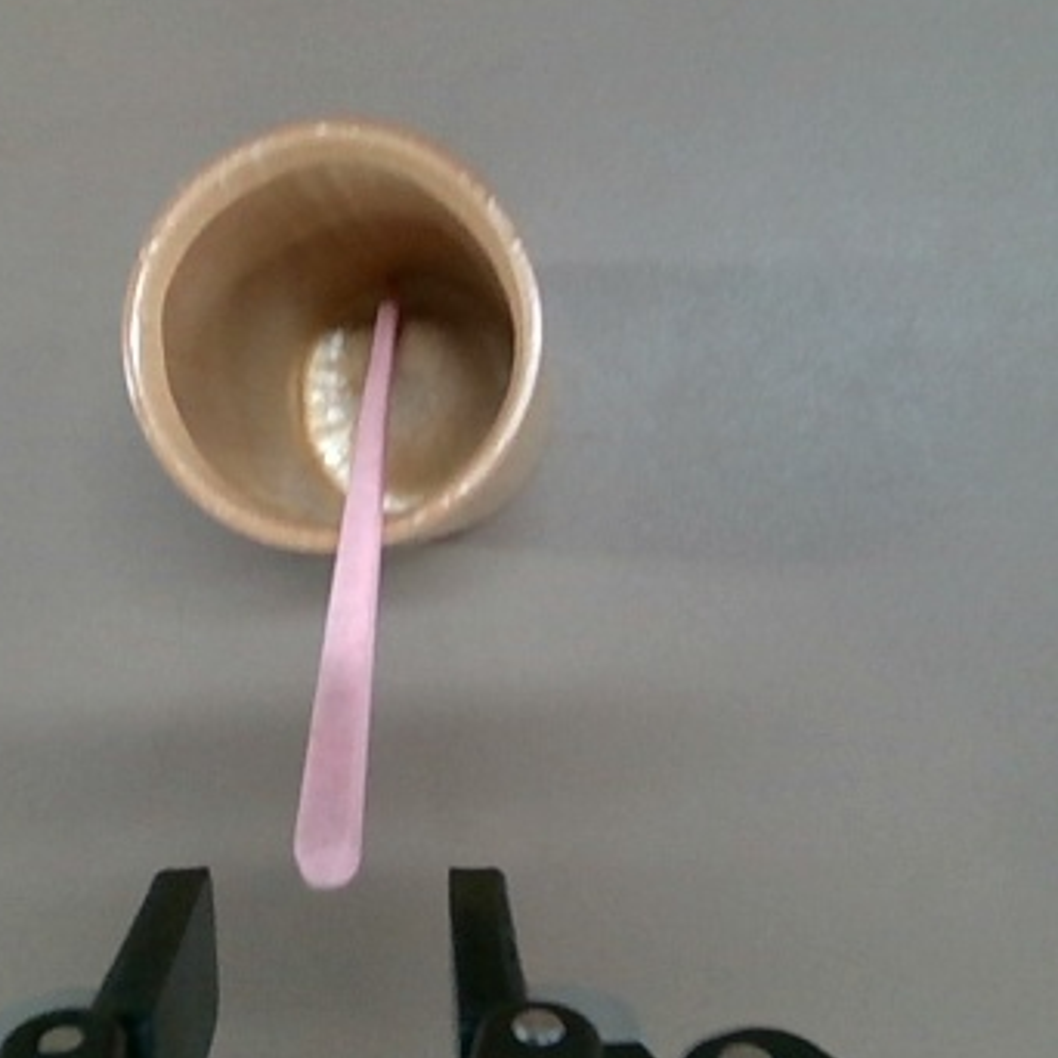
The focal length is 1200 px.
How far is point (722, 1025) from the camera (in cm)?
33.2
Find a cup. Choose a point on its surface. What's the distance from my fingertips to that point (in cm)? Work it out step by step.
Where the fingertips would meet: pixel (327, 935), depth ~ 16.4 cm
Cup: pixel (270, 261), depth ~ 28.3 cm
Ahead = object depth - fingertip depth = 28.3 - 16.4 = 11.9 cm
Right of the fingertips ~ -2.1 cm
Down from the fingertips ~ -11.6 cm
Straight-line distance = sqrt(ahead**2 + right**2 + down**2) = sqrt(11.9**2 + (-2.1)**2 + (-11.6)**2) = 16.8 cm
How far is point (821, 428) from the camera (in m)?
0.330
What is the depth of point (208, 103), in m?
0.357
